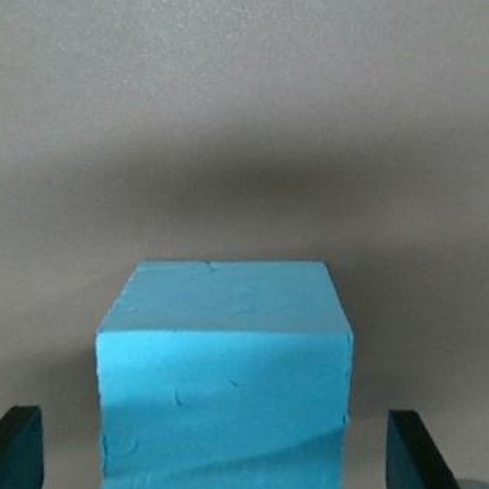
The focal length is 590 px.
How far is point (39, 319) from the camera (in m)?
0.194
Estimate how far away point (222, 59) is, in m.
0.179
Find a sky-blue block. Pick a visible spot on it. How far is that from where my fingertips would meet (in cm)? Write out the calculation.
Where the fingertips would meet: at (217, 422), depth ≈ 16.4 cm
Sky-blue block: at (227, 356), depth ≈ 13.5 cm
Forward = object depth − fingertip depth = 13.5 − 16.4 = -2.9 cm
Right of the fingertips ≈ 0.4 cm
Down from the fingertips ≈ -2.6 cm
Straight-line distance = √(forward² + right² + down²) = √((-2.9)² + 0.4² + (-2.6)²) = 3.9 cm
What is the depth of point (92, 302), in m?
0.193
